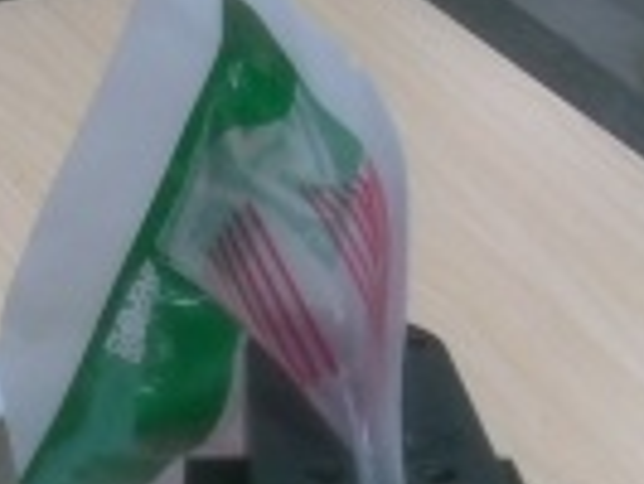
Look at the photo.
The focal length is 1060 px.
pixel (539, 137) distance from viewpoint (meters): 0.52
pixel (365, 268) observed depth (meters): 0.09
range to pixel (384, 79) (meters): 0.53
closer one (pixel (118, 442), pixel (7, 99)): pixel (118, 442)
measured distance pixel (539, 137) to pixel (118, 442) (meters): 0.43
